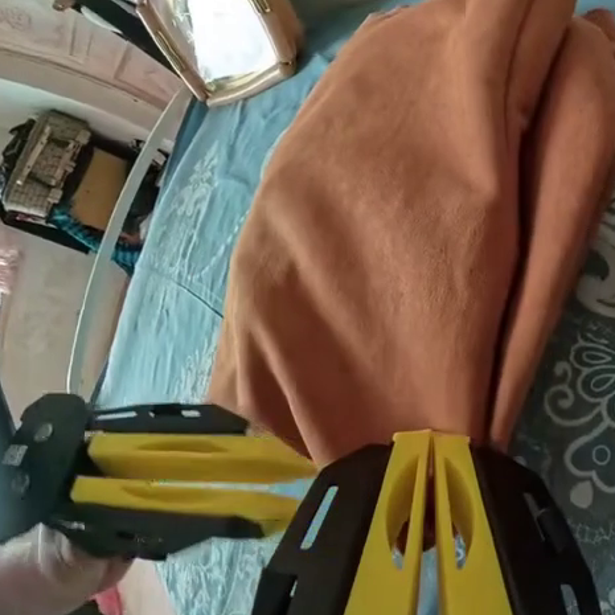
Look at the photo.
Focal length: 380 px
Which is nearer in depth, the surface at (520, 430) or the surface at (179, 179)? Tell me briefly. the surface at (520, 430)
Quick one: depth of the surface at (210, 259)? Answer in a sentence. The surface at (210, 259) sits about 82.6 cm away.
For this image, determine the depth of the surface at (542, 455). Answer in a sentence. The surface at (542, 455) sits about 23.7 cm away.
distance from camera to the surface at (192, 285)? Answer in a sentence. The camera is 86.8 cm from the surface at (192, 285).
What's the camera's distance to the surface at (203, 171)? Tell me briefly. Looks like 108.2 cm.
How far off is the surface at (210, 259) from the surface at (542, 455)? Tell me briefly. approx 73.8 cm
